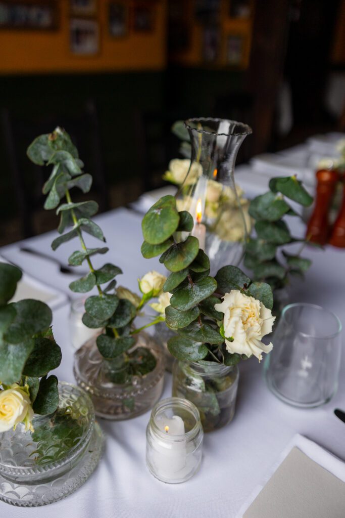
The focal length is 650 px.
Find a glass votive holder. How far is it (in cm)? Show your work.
Pixel: (174, 440)
Edges: (172, 483), (176, 397)
Span in pixels = sqrt((176 - 172)**2 + (483 - 397)**2) = 86 px
True span ~ 9.3 cm
Depth = focal length * true span / span in pixels = 650 * 9.3 / 86 = 70.3 cm
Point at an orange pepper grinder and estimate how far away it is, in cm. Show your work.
Pixel: (322, 207)
Edges: (316, 242), (328, 169)
Span in pixels = sqrt((328 - 316)**2 + (242 - 169)**2) = 74 px
True span ~ 14.0 cm
Depth = focal length * true span / span in pixels = 650 * 14.0 / 74 = 123.0 cm
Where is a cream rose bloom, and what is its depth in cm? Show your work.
Pixel: (245, 324)
Edges: (232, 289), (260, 361)
Span in pixels = sqrt((260 - 232)**2 + (361 - 289)**2) = 77 px
True span ~ 7.5 cm
Depth = focal length * true span / span in pixels = 650 * 7.5 / 77 = 63.3 cm
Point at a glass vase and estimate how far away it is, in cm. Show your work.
Pixel: (215, 190)
Edges: (211, 119), (215, 272)
Span in pixels = sqrt((215 - 211)**2 + (272 - 119)**2) = 153 px
True span ~ 21.1 cm
Depth = focal length * true span / span in pixels = 650 * 21.1 / 153 = 89.6 cm
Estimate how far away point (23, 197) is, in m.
1.514
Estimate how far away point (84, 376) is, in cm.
79.4
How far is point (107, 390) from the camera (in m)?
0.773
